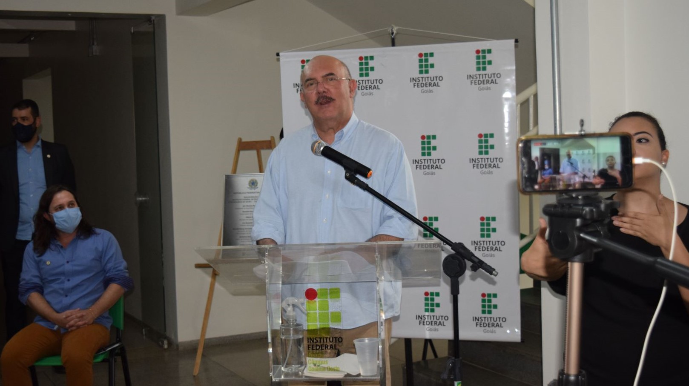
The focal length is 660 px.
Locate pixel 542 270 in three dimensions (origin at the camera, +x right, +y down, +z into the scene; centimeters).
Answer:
(53, 21, 176)

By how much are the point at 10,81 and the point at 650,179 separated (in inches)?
426

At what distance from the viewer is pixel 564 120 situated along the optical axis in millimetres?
2908

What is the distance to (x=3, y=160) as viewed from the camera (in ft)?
16.3

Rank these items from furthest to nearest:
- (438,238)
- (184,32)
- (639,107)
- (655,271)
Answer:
(184,32)
(639,107)
(438,238)
(655,271)

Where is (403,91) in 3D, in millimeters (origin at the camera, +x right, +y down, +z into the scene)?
(334, -574, 3740)

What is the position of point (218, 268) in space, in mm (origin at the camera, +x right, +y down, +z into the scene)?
(-392, 235, 2057)

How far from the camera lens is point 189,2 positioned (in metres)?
5.24

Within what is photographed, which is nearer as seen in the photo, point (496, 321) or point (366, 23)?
point (496, 321)

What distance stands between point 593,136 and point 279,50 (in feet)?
16.7

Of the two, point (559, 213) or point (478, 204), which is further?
point (478, 204)

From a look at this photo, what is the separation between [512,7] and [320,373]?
10.9 ft

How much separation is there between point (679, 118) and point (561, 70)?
1.84 ft

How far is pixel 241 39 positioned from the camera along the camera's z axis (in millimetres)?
5770

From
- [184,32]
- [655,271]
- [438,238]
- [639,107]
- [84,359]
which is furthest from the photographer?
[184,32]

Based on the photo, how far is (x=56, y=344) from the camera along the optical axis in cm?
351

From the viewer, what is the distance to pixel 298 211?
2.86 meters

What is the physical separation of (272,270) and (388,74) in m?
2.06

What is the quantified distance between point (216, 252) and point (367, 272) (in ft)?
1.48

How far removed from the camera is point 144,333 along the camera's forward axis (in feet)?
20.0

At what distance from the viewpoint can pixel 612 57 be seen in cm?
281

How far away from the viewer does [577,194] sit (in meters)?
1.08

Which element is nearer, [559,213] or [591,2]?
[559,213]
